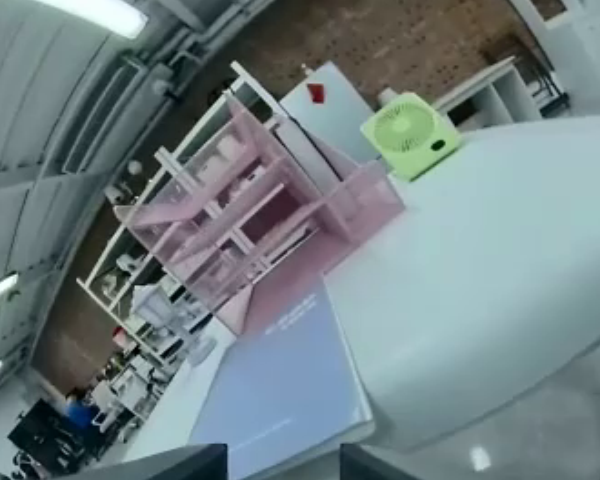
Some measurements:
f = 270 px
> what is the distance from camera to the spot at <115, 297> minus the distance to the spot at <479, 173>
2.52 metres
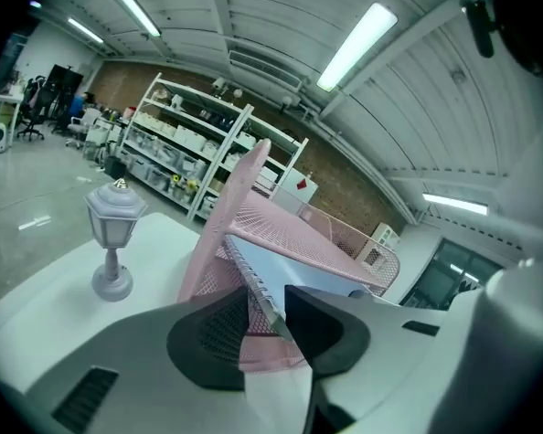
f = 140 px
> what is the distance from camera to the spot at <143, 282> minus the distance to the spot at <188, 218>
-1.83 metres
